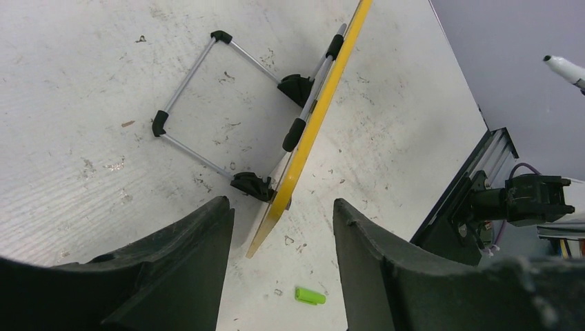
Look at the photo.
Operator: Looking down the gripper's axis, how far ahead of the tips is the white marker at (561,65) in mm? A rough figure will do.
Robot: Approximately 82 mm.
Operator: how far do the fingers have to go forward to get to the green marker at (305,296)
(Unit: mm) A rough figure will do.
Robot: 25 mm ahead.
Operator: Side of the white marker at (561,65) with respect to the end effector: left or right?
Robot: Looks like right.
